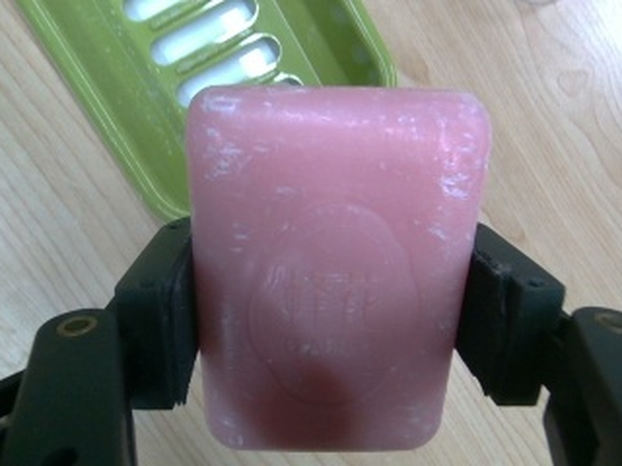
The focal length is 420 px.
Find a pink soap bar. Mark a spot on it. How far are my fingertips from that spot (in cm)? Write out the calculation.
Where the fingertips would meet: pixel (329, 265), depth ≈ 11.2 cm
Pink soap bar: pixel (335, 171), depth ≈ 6.2 cm
Ahead = object depth - fingertip depth = 6.2 - 11.2 = -5.0 cm
Right of the fingertips ≈ -0.3 cm
Down from the fingertips ≈ -1.7 cm
Straight-line distance = √(ahead² + right² + down²) = √((-5.0)² + (-0.3)² + (-1.7)²) = 5.3 cm
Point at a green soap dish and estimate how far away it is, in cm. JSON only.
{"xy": [138, 51], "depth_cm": 15.0}
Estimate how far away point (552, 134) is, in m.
0.19
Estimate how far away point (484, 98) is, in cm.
18.3
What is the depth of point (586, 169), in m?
0.19
